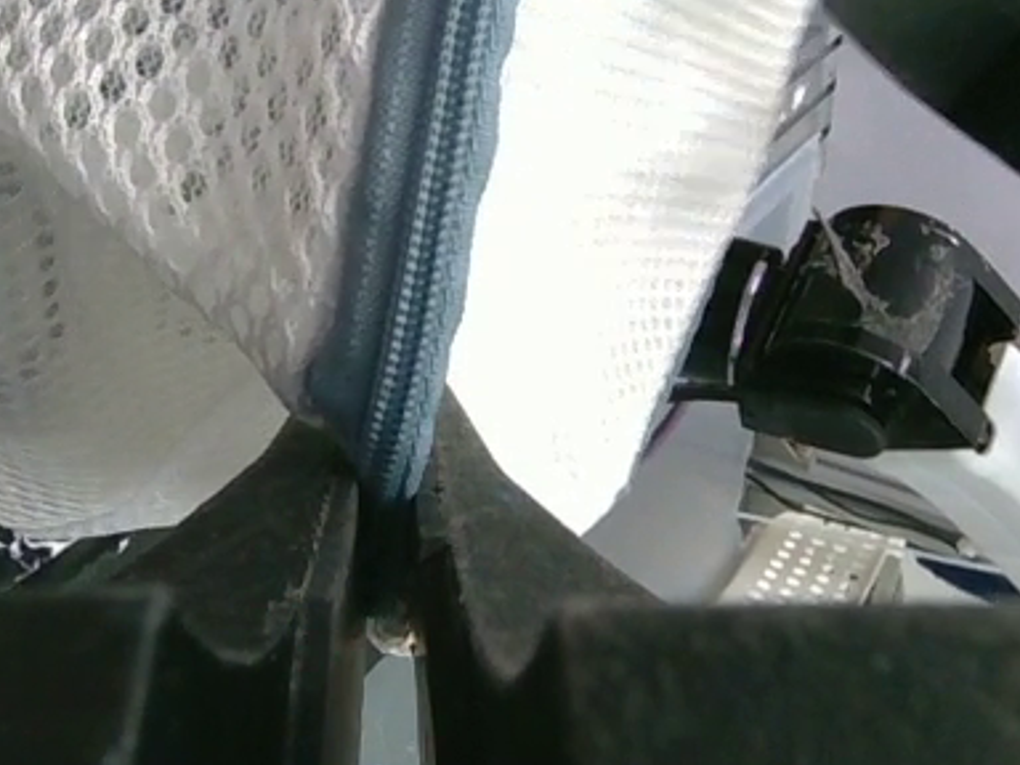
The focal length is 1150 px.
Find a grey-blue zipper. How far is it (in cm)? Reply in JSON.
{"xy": [468, 35], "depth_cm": 10.3}
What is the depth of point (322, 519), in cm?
9.5
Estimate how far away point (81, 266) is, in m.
0.143
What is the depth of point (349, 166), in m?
0.109
